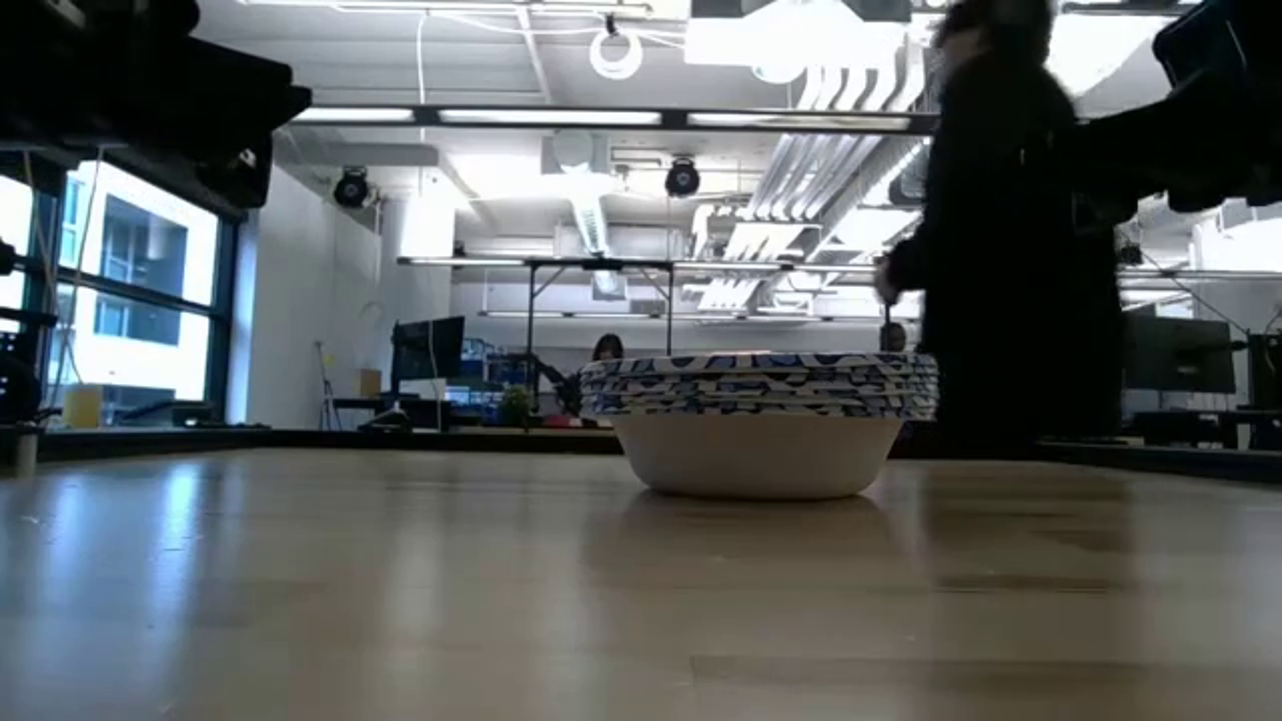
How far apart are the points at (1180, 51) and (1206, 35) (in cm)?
1.8
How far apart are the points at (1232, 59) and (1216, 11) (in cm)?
2.7
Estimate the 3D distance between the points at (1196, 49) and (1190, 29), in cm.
1.2
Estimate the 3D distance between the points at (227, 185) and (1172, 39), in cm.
58.6
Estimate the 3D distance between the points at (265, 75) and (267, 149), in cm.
12.1
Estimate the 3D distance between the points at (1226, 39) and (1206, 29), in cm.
1.3
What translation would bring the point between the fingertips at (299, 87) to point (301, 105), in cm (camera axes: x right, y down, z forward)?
-0.2, 0.8, 0.7
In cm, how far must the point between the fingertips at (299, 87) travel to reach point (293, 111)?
1.6
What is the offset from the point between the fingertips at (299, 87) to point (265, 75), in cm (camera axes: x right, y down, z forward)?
-1.1, 0.0, -1.5
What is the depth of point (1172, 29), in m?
0.383
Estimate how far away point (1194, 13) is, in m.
0.364
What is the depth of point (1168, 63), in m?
0.391
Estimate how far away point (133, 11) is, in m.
0.333
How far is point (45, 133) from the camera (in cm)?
36.6
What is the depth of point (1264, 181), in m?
0.345
